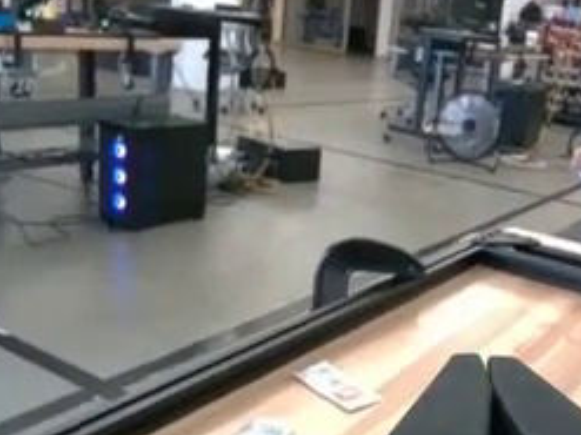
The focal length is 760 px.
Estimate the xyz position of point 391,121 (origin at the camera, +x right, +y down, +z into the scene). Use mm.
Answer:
(672, -623, 4968)

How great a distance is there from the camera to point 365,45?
514.1 centimetres

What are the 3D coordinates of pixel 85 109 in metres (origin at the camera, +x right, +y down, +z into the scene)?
(-0.928, -0.497, 3.818)

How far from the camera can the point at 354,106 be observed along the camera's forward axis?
5.158 m

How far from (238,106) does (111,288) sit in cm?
180.4

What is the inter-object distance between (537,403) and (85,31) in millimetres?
3223

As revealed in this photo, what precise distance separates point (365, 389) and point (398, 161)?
15.127 feet

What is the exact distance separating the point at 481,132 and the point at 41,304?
9.156 feet

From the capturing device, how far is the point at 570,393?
1.746 feet

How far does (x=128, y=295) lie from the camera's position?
119.03 inches

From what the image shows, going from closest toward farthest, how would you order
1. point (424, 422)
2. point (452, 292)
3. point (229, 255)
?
point (424, 422)
point (452, 292)
point (229, 255)

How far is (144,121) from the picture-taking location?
3.808 meters

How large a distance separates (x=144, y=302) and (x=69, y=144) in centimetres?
186.9

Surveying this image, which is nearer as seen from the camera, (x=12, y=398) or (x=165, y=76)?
(x=12, y=398)

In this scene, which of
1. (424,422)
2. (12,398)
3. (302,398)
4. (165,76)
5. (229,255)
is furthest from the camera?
(165,76)

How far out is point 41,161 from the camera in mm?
4112

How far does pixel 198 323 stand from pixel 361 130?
8.961ft

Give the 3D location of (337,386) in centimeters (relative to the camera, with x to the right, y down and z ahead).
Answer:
(3.5, 12.0, 53.8)

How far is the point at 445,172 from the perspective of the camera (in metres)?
4.761

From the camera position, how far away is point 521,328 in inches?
25.67

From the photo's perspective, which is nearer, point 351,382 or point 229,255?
point 351,382

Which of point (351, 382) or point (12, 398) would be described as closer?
point (351, 382)

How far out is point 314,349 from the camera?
23.44 inches
